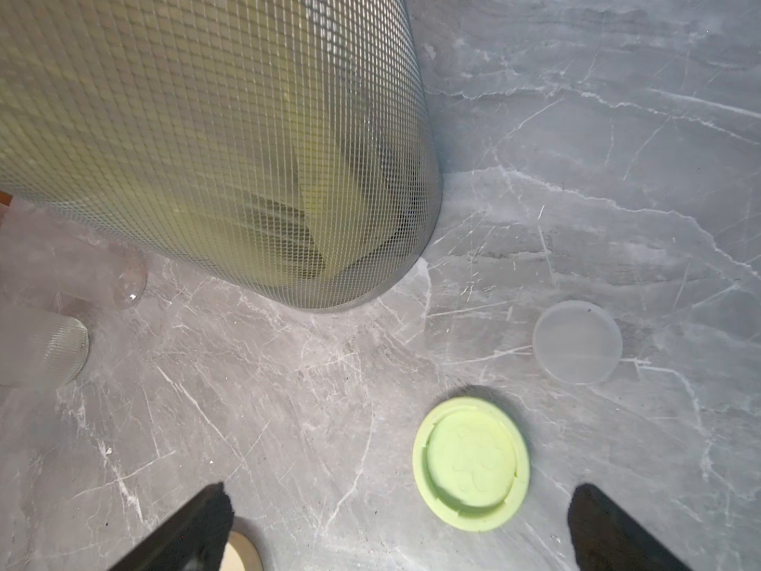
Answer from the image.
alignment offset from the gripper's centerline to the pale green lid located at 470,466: Right by 0.05 m, down by 0.12 m
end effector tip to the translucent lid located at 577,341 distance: 0.19 m
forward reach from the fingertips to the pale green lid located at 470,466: 0.11 m
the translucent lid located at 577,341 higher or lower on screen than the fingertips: Higher
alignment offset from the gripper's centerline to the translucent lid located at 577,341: Right by 0.12 m, down by 0.04 m
